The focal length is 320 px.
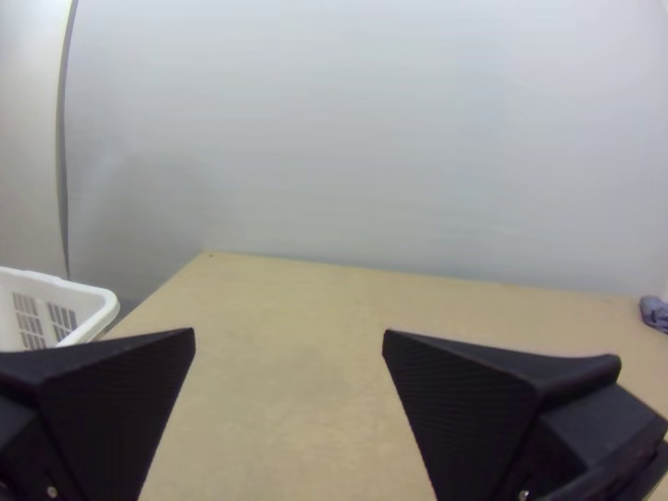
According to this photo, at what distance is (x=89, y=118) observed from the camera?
0.479 metres

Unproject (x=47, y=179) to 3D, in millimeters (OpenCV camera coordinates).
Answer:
(-665, -177, 516)

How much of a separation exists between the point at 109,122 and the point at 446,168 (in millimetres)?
659

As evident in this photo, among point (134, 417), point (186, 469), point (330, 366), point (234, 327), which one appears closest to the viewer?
point (134, 417)

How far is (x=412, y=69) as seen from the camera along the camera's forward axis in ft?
1.599

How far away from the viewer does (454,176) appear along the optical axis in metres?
0.556

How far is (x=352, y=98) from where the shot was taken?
19.89 inches

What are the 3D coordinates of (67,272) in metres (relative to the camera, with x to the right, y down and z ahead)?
(-0.661, 0.053, 0.595)

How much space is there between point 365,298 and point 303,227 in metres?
0.228

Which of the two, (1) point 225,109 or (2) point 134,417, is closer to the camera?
(2) point 134,417

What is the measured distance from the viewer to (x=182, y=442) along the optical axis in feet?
0.539

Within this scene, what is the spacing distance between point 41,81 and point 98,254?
469 millimetres

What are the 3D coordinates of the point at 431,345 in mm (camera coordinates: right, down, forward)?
(27, 25, 81)

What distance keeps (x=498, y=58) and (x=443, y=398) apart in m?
0.641

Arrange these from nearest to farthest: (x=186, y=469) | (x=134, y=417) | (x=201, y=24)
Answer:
(x=134, y=417)
(x=186, y=469)
(x=201, y=24)

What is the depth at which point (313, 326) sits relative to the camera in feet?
1.056

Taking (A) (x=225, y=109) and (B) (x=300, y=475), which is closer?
(B) (x=300, y=475)

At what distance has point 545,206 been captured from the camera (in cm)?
57.7

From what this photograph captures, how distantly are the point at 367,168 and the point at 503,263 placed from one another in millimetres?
348

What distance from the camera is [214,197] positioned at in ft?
1.802

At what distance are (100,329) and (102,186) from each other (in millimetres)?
429

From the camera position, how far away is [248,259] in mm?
458

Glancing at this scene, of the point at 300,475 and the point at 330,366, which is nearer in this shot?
the point at 300,475
